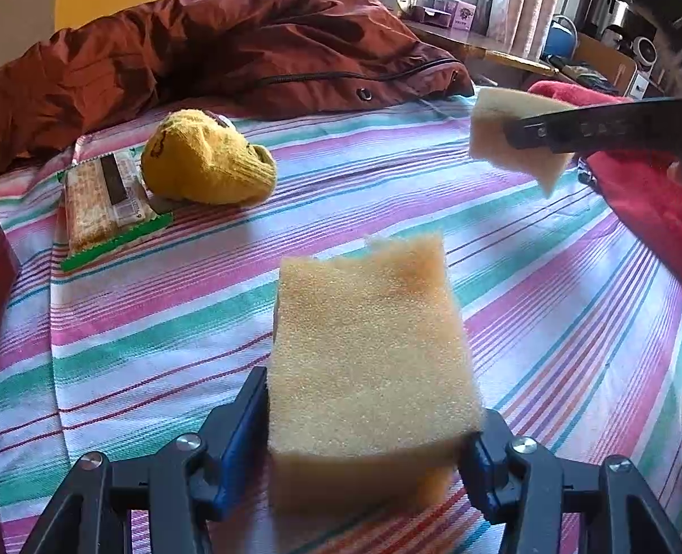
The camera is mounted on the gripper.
1. So how far is the pale sponge at (368, 369) from the point at (275, 204)?
13.4 cm
2. Tell me if the pale sponge at (368, 369) is farther away than the striped cloth at (560, 284).
no
3. distance the point at (155, 353) and the striped cloth at (560, 284)
21.2 cm
4. Which has the lower depth value, the point at (595, 458) or the point at (275, 204)?
the point at (595, 458)
5. How much distance lies between the point at (216, 422) and the point at (407, 100), point to point?
33.3 cm
6. Which is more close to camera, the point at (165, 69) or the point at (150, 155)?
the point at (150, 155)
